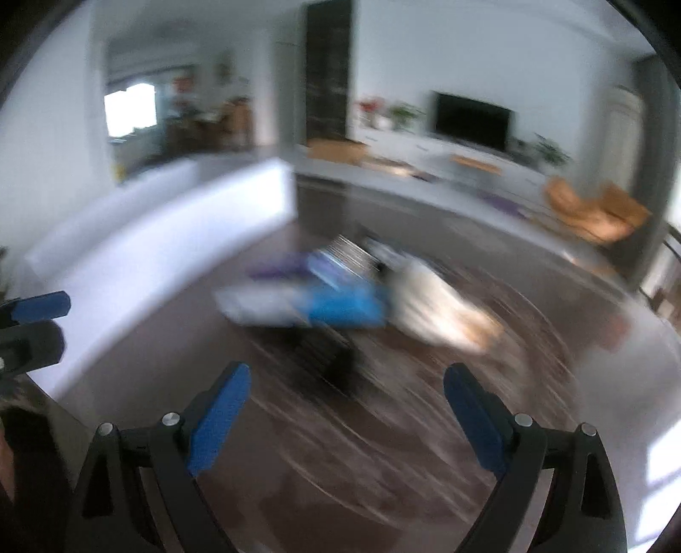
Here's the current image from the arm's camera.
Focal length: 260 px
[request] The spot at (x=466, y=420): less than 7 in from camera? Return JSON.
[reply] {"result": true}
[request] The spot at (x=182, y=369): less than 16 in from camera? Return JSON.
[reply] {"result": true}
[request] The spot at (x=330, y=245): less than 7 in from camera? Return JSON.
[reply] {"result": false}
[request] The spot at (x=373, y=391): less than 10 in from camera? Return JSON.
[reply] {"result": true}
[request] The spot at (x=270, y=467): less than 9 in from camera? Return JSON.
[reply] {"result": true}
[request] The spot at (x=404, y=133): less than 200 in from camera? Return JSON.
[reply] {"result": true}
